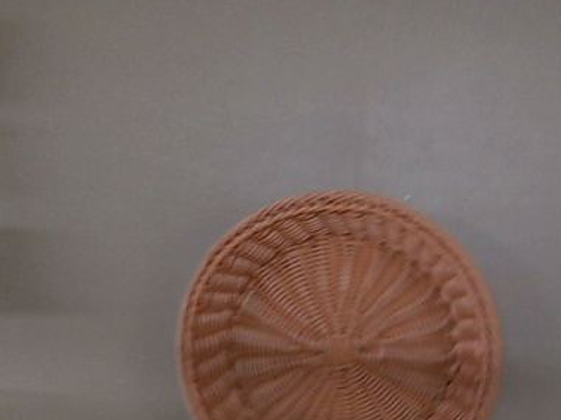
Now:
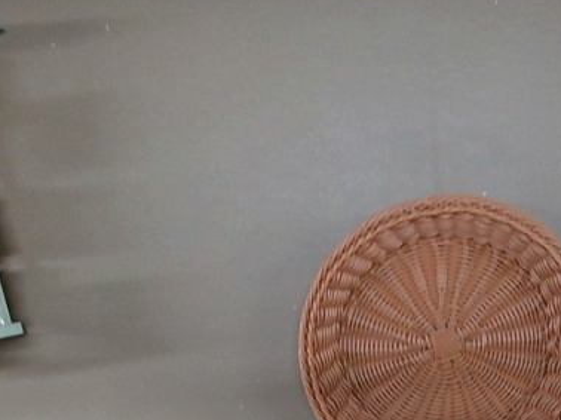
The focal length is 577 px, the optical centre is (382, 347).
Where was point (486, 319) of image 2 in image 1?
[387, 331]
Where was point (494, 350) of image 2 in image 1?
[392, 366]
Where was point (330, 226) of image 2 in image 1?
[238, 205]
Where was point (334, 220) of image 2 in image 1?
[244, 200]
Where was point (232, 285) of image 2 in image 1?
[127, 252]
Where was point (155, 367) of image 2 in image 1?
[35, 325]
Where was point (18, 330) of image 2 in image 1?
out of view
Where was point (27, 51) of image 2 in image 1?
out of view
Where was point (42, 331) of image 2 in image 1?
out of view
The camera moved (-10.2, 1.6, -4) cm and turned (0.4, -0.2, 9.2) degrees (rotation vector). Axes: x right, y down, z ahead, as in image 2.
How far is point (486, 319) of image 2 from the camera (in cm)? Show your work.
In image 1: (387, 331)
Lens distortion: small
With the camera's turn undone = (387, 331) rotated by (-0.4, 0.2, -9.2) degrees = (387, 334)
Disparity in x = 387 - 486 = -99 px
Pixels from centre = 387 - 382 = 5 px
Depth = (focal length * move right - pixels from centre * move ahead) / disparity = (577 * (-10.2) - 5 * (-4)) / (-99) = (-5885.4 - (-20)) / (-99) = -5865.4 / (-99) = 59.2 cm
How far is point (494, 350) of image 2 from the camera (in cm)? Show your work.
In image 1: (392, 366)
Lens distortion: small
With the camera's turn undone = (392, 366) rotated by (-0.4, 0.2, -9.2) degrees = (397, 368)
Disparity in x = 397 - 494 = -97 px
Pixels from centre = 397 - 382 = 15 px
Depth = (focal length * move right - pixels from centre * move ahead) / disparity = (577 * (-10.2) - 15 * (-4)) / (-97) = (-5885.4 - (-60)) / (-97) = -5825.4 / (-97) = 60.1 cm
